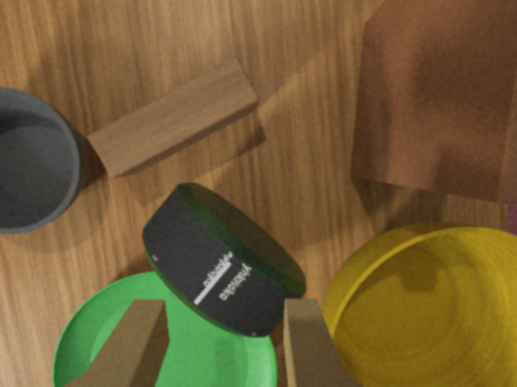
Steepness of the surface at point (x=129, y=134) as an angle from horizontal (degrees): 0°
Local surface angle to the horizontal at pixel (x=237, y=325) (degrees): 22°
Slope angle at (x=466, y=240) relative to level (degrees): 65°
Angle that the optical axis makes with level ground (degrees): 83°
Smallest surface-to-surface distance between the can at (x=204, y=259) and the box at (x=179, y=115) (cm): 1.9 cm
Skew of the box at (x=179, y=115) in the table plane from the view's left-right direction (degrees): 28°
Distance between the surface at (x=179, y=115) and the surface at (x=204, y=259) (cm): 7.7 cm
